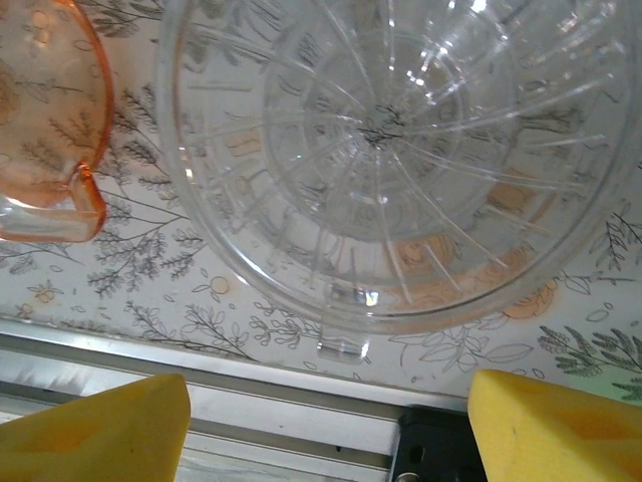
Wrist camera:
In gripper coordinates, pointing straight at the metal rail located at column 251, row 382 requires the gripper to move down.
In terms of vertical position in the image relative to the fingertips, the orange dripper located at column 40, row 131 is further up.
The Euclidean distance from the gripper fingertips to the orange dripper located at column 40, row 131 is 183 millimeters.
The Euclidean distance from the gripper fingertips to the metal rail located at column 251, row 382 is 117 millimeters.
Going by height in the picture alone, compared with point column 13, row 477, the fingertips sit higher.
